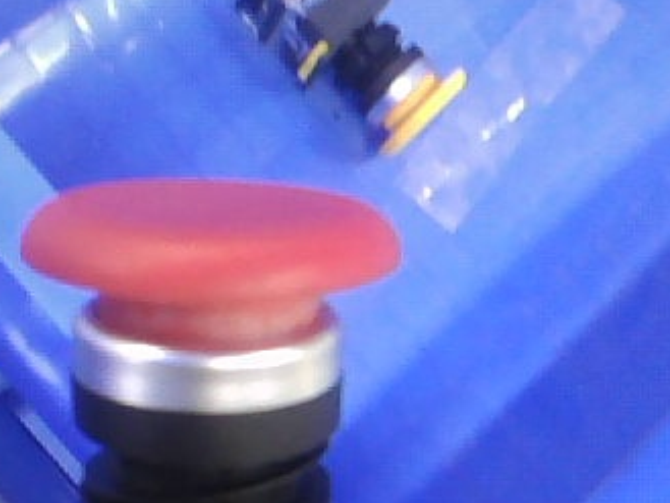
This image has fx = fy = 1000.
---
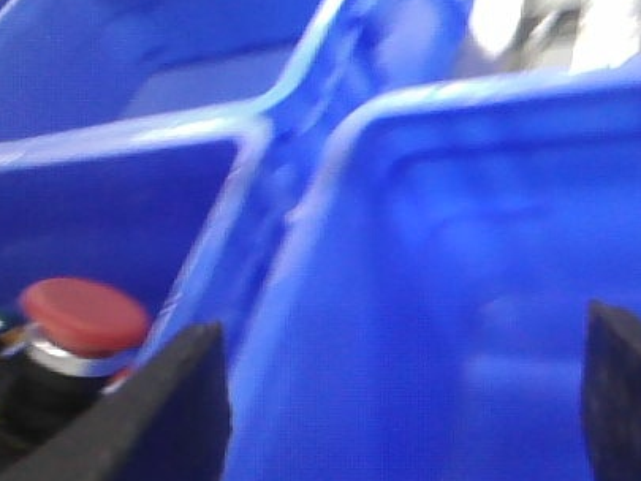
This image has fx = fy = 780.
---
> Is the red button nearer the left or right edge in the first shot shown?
Left.
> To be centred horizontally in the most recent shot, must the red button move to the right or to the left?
Right.
